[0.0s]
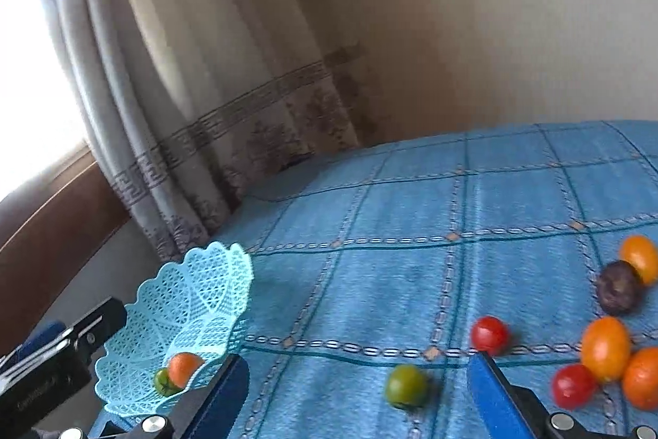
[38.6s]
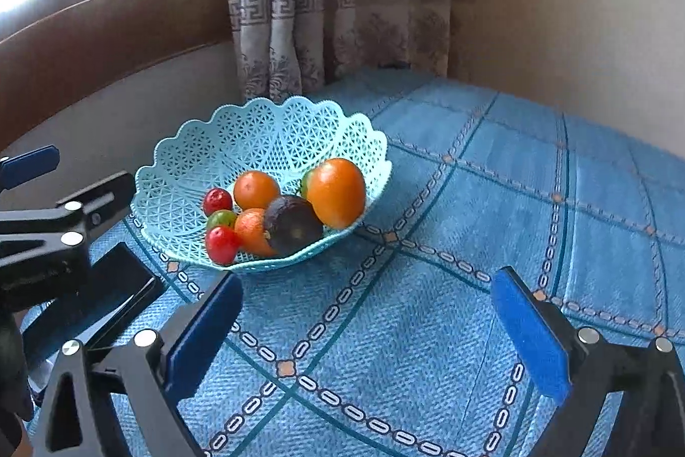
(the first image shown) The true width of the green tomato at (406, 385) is 3 centimeters.
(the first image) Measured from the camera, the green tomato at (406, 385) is 19 centimeters away.
